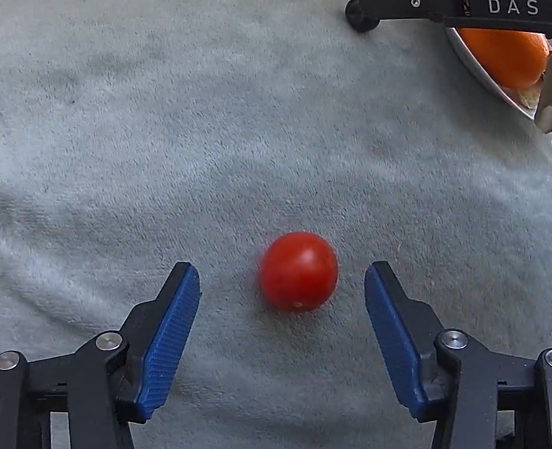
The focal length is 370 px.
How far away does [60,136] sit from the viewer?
141 mm

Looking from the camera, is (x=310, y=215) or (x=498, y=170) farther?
(x=498, y=170)

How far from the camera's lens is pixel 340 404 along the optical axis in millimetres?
153

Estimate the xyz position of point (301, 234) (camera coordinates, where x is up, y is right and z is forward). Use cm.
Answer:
(-0.4, 1.0, 14.9)

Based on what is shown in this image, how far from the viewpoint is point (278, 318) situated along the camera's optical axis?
15.5 cm

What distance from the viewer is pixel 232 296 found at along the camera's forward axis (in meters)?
0.15

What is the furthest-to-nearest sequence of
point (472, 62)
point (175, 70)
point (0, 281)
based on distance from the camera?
1. point (472, 62)
2. point (175, 70)
3. point (0, 281)

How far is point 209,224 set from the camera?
0.509 ft

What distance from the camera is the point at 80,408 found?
5.8 cm

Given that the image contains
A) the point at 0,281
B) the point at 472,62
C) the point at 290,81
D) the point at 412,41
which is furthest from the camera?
the point at 412,41

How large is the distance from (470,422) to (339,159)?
5.90 inches

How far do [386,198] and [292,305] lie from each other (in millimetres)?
83

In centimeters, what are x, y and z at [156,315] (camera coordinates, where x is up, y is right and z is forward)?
(-2.5, -3.2, 9.4)

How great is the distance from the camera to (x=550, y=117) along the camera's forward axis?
0.459ft

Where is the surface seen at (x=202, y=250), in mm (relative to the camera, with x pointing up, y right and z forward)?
(-11, -31, 152)

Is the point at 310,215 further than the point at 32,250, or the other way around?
the point at 310,215

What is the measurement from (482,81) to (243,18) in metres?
0.18

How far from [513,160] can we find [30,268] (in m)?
0.31

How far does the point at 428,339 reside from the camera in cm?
8.0

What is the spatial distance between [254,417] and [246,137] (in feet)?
0.42

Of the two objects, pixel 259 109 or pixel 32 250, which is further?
pixel 259 109

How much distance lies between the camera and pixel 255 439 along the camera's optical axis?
138mm

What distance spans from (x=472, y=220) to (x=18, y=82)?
0.27 m
